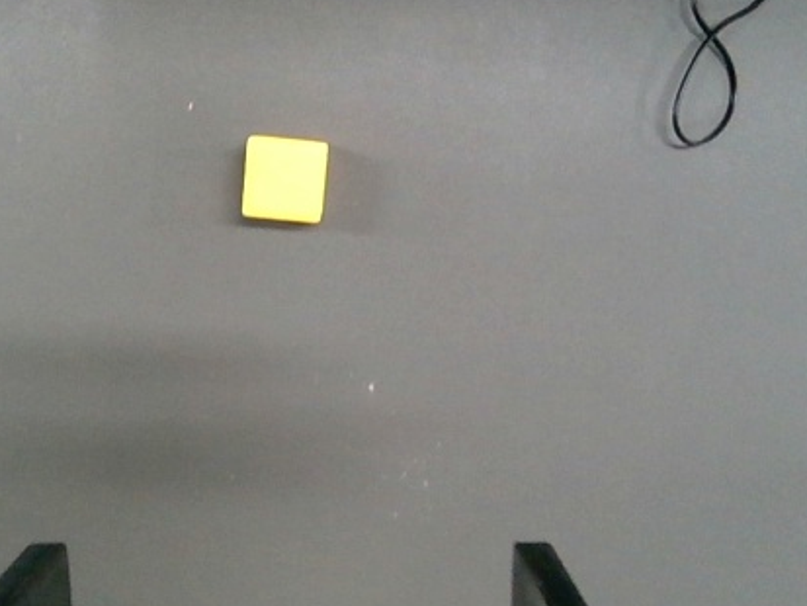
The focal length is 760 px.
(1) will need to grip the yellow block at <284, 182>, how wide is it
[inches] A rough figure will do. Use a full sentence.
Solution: The physical width of the yellow block at <284, 182> comes out to 2in.
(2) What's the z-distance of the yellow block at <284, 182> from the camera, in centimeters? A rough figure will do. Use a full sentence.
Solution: In camera coordinates, the yellow block at <284, 182> has a depth of 48cm.
